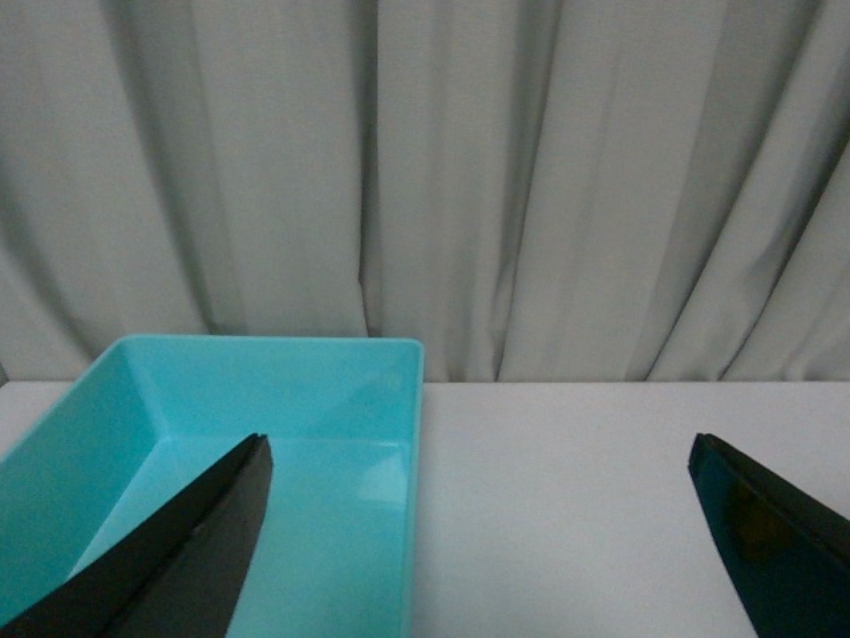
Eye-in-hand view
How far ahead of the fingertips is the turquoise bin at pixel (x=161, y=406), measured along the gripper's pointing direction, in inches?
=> 10.8
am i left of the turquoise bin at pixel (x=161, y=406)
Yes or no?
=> No
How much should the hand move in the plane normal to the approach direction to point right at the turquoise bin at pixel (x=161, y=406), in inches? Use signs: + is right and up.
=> -9.1, -8.3
